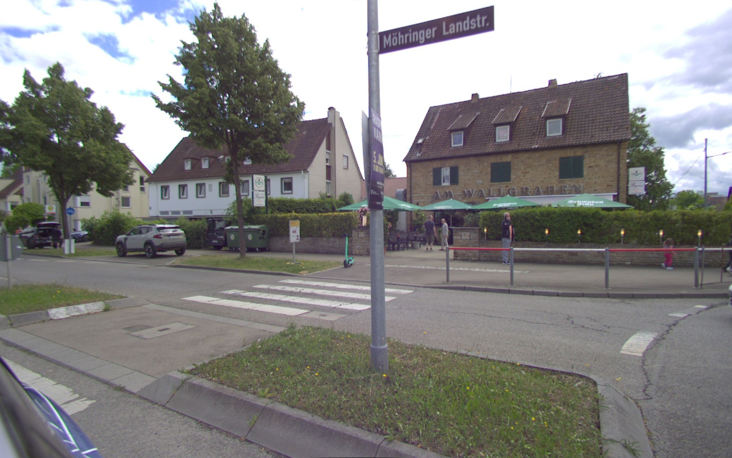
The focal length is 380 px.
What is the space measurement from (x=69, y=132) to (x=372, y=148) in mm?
25278

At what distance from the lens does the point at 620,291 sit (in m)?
8.34

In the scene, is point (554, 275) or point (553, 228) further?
point (553, 228)

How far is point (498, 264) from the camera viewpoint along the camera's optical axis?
1348cm

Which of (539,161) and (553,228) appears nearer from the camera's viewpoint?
(553,228)

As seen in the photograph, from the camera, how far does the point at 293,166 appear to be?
110ft

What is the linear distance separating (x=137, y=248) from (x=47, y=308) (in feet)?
46.5

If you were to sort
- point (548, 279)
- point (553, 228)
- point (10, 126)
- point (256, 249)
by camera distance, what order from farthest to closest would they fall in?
point (10, 126), point (256, 249), point (553, 228), point (548, 279)

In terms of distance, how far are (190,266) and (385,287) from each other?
347 inches

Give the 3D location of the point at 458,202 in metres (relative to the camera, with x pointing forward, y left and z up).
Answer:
(25.36, -6.56, 1.64)

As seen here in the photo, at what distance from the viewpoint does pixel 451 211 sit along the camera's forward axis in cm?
2664

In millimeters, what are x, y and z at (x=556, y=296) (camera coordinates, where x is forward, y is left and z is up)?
(8253, -4264, -1450)

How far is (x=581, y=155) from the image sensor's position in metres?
24.8

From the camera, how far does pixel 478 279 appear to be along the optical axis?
10039 mm

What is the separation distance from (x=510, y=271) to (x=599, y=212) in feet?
14.3

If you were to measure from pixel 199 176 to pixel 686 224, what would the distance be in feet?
122

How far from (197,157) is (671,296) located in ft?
137

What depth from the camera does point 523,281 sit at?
9736 mm

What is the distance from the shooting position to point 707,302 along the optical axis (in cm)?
743

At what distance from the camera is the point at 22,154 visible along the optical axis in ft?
71.2

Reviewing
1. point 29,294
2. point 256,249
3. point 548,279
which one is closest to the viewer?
point 29,294

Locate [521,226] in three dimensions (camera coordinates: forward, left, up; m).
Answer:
(14.30, -6.06, 0.06)

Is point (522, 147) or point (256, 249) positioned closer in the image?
point (256, 249)
